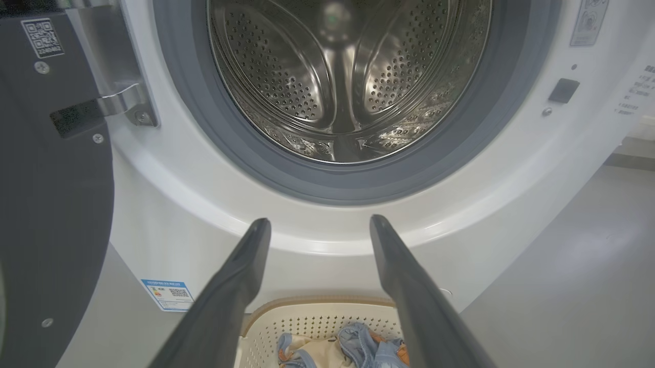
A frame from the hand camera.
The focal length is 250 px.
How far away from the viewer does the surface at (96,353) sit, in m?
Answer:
0.386 m
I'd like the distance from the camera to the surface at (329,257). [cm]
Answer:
34.4 cm
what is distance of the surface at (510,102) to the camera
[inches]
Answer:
9.1 in
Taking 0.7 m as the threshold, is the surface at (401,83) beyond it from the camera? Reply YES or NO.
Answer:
NO
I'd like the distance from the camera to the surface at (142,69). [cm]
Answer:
19.5 cm
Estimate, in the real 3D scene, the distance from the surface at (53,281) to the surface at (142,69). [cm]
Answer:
17.2 cm
